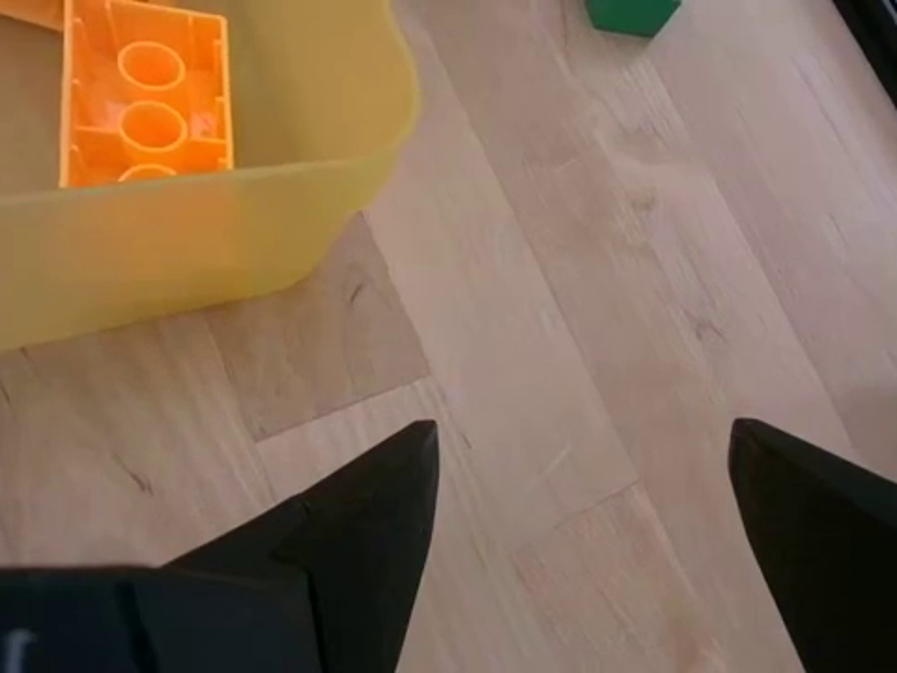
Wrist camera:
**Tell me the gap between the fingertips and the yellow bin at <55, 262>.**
about 9 cm

